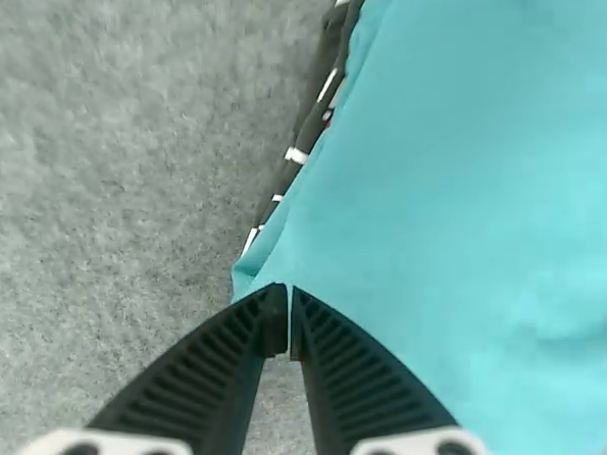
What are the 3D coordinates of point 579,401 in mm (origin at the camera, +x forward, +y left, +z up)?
(153, -93, -59)

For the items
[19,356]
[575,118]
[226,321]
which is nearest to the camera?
[226,321]

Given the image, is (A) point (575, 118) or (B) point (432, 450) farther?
(A) point (575, 118)

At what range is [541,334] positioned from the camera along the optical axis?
0.152 m

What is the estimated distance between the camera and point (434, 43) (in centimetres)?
13.3

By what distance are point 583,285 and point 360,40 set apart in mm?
108

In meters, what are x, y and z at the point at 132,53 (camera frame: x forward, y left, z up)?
(0.194, 0.071, 0.073)

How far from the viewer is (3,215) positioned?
0.216m

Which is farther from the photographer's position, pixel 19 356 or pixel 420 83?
pixel 19 356

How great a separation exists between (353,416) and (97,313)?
0.185 meters

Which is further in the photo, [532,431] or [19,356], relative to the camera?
[19,356]

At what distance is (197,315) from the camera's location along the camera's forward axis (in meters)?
0.233

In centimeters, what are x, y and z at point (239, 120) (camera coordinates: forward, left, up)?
(20.4, 2.8, 4.7)

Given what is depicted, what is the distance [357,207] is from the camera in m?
0.151

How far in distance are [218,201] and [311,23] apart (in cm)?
8.8

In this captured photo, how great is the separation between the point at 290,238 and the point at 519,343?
3.36 inches

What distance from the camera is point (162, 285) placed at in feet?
0.747

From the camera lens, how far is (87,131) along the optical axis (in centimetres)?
20.4

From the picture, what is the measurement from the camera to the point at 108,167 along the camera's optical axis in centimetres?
21.0

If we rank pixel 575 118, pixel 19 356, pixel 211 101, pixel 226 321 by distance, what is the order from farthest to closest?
pixel 19 356, pixel 211 101, pixel 575 118, pixel 226 321

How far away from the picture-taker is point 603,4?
0.127 meters

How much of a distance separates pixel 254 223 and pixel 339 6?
0.101m
